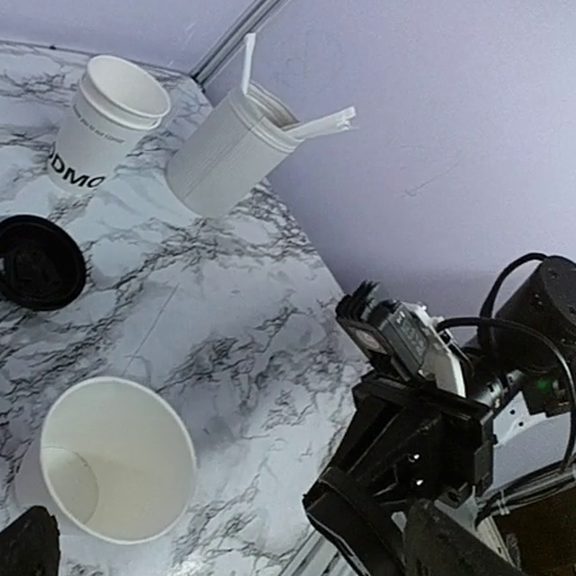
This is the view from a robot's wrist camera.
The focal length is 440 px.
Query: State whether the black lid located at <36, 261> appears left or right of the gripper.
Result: left
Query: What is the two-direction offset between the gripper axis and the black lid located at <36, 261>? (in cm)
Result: left: 16.7; down: 3.0
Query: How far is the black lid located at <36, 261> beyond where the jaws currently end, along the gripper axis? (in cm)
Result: 27.8
